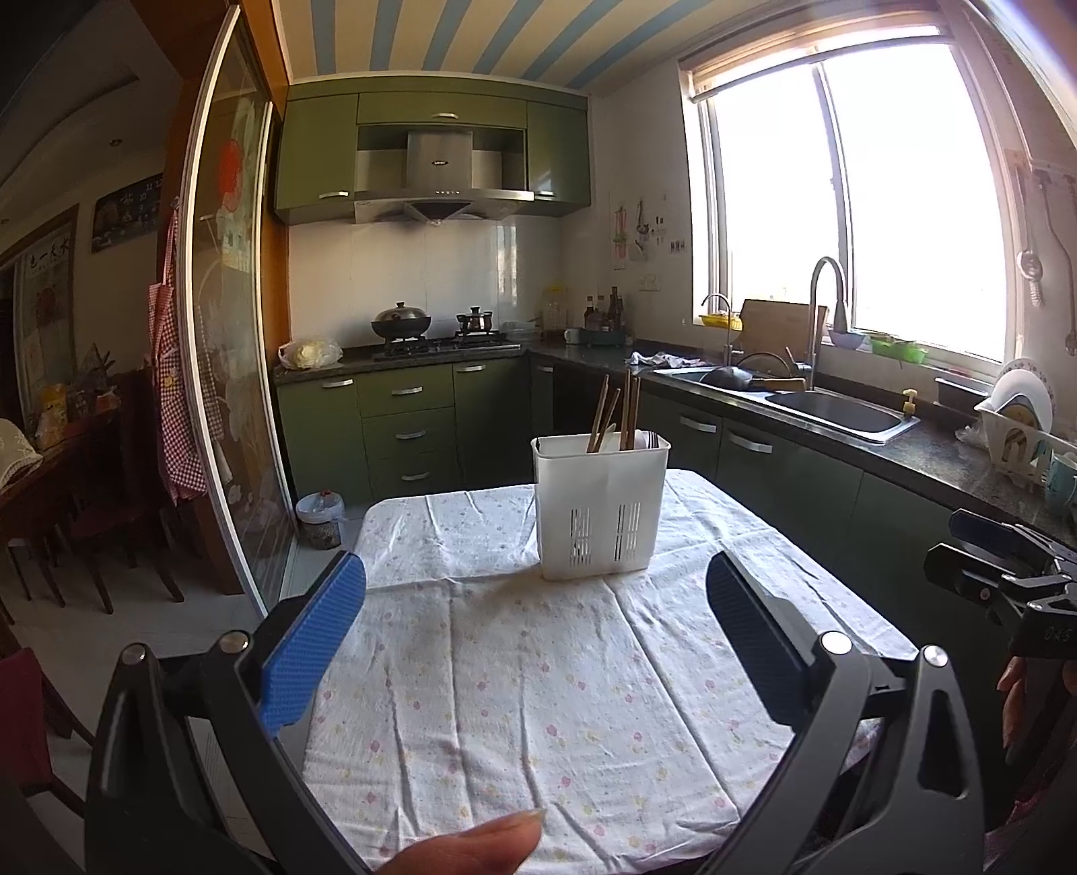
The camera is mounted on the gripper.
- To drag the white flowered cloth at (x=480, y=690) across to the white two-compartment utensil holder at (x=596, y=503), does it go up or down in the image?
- up
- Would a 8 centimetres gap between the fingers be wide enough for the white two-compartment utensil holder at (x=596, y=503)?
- no
